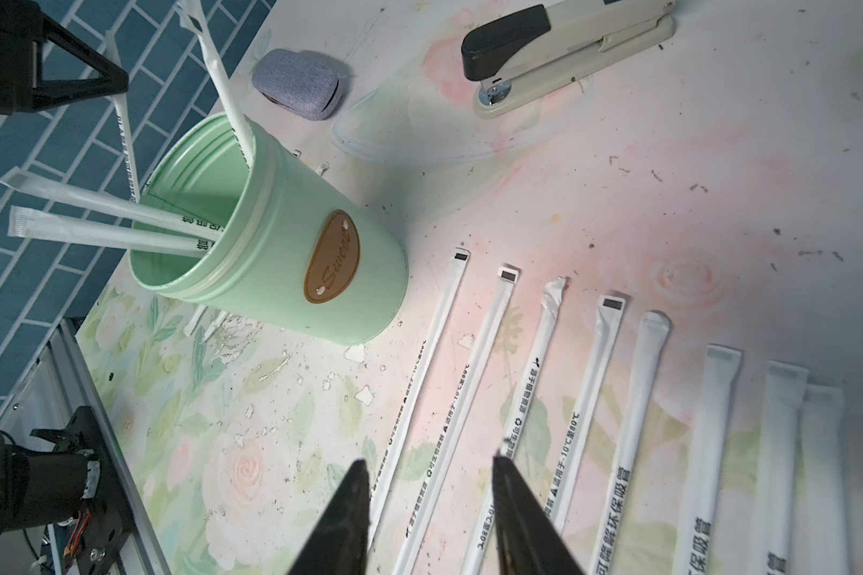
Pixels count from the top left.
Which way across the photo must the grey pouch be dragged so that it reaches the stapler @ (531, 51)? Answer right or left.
Right
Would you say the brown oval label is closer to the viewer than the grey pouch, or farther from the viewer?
Closer
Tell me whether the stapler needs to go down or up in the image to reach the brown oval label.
Down
